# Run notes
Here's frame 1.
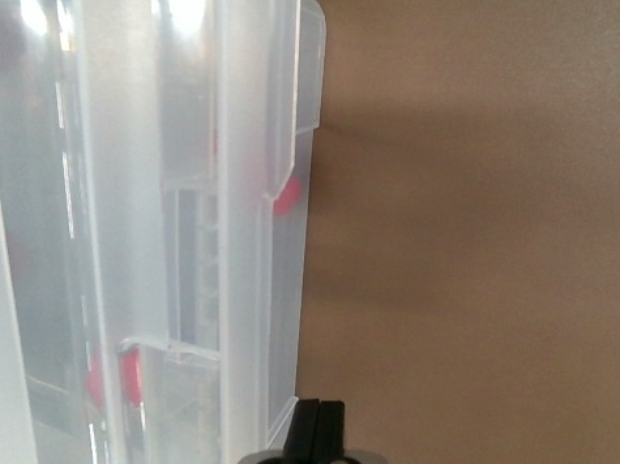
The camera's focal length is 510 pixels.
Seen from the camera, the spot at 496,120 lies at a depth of 26.1 cm.
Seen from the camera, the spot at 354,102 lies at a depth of 28.9 cm.
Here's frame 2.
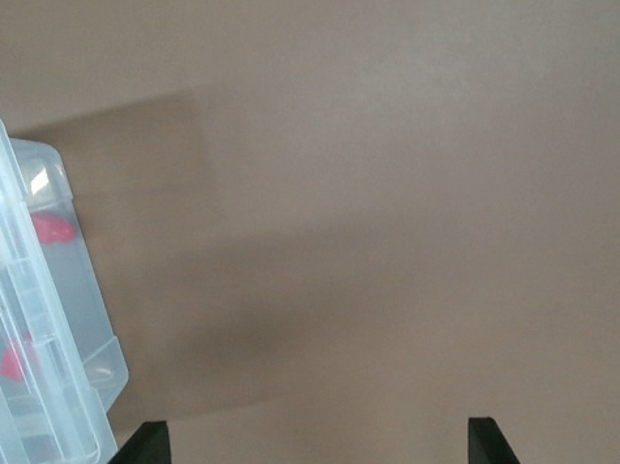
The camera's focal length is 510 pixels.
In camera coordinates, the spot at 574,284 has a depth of 63.4 cm.
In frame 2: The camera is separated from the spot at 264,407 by 70.7 cm.
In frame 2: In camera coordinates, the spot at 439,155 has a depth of 62.6 cm.
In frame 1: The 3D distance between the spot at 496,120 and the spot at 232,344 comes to 17.7 cm.
